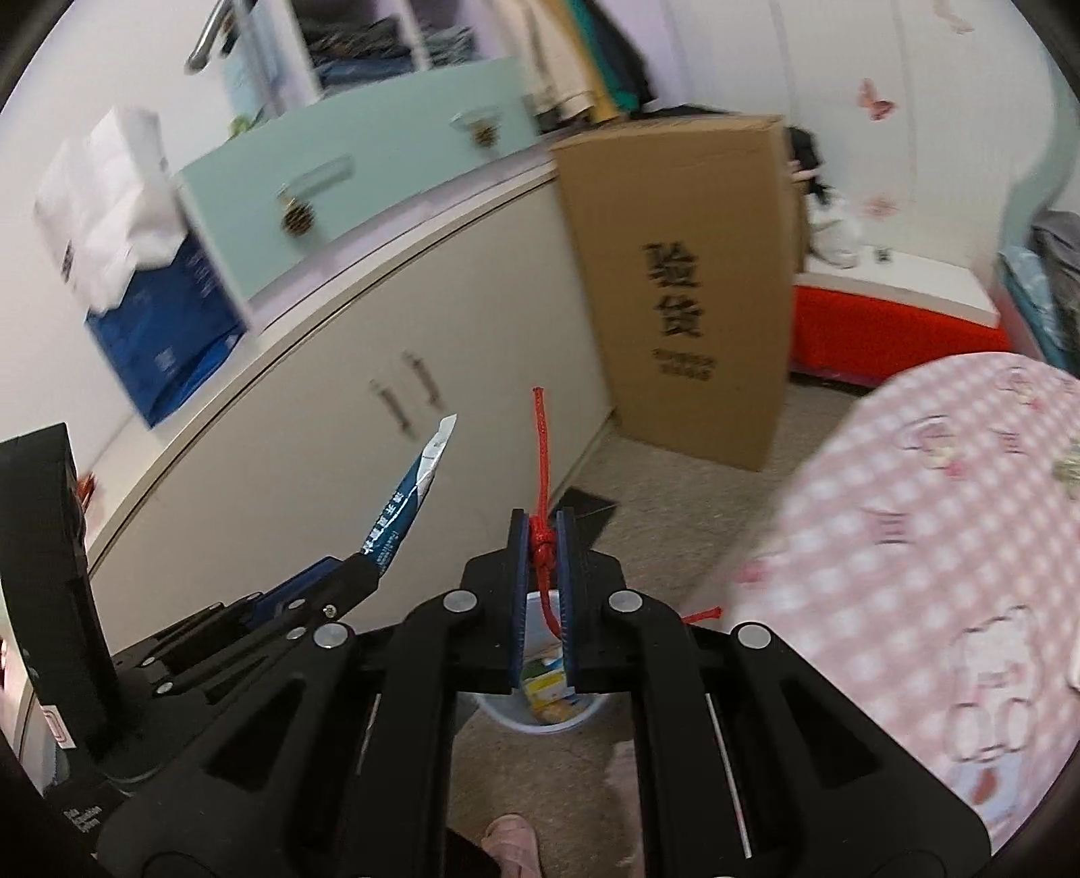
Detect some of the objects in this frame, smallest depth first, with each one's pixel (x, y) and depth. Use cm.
white cabinet: [298, 469]; 49.0 cm
white trash bin: [513, 711]; 61.0 cm
cardboard box: [684, 230]; 67.7 cm
white plastic bag: [836, 235]; 84.3 cm
red cloth: [869, 341]; 87.8 cm

